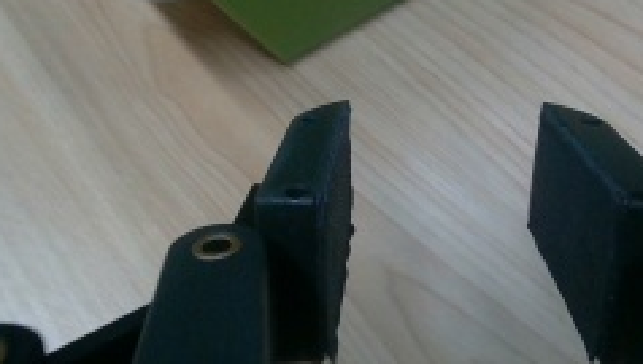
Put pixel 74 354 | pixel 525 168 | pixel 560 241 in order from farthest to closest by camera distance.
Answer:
pixel 525 168 → pixel 560 241 → pixel 74 354

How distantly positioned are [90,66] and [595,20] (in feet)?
0.589

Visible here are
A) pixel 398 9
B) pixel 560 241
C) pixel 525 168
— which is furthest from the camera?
pixel 398 9

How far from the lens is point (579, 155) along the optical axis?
0.081 meters

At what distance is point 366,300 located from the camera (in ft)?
0.507

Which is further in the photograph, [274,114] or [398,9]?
[398,9]

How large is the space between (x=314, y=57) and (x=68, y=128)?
0.267ft

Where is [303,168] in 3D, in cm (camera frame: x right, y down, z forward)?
(-0.2, -0.2, 8.2)

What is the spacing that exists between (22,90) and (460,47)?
148mm

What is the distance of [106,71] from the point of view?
0.675 feet

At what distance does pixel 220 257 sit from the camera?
0.071 m

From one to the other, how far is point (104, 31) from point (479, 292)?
0.523 feet

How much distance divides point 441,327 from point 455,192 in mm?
40

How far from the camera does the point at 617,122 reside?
17.6 cm

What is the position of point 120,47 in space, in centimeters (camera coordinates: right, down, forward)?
(-7.0, -4.8, 21.2)

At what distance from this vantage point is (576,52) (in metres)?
0.193

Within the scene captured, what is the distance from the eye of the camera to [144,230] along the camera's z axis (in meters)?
0.172

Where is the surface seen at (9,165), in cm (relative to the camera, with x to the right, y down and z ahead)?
(-9.3, -0.6, 18.8)

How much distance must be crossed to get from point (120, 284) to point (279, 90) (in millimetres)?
76

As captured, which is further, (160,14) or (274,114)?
(160,14)

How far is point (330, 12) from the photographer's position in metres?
0.191

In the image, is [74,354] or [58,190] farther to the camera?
[58,190]

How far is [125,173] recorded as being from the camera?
183 mm
